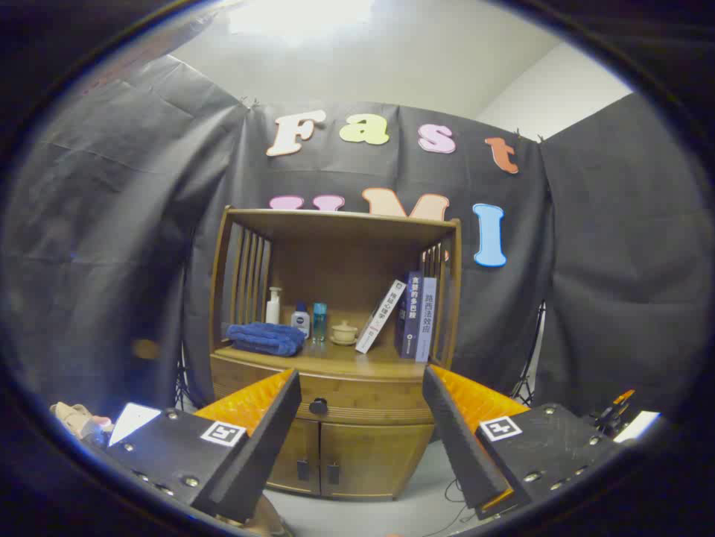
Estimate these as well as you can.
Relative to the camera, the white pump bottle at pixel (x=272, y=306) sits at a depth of 74.8 cm.
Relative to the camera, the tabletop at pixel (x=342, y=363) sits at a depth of 54.6 cm.
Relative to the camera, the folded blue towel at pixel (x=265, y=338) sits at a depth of 54.0 cm.
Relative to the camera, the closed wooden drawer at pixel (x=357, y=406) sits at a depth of 44.0 cm.
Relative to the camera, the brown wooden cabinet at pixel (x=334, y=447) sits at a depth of 42.8 cm.
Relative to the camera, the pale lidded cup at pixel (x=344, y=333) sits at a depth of 71.4 cm.
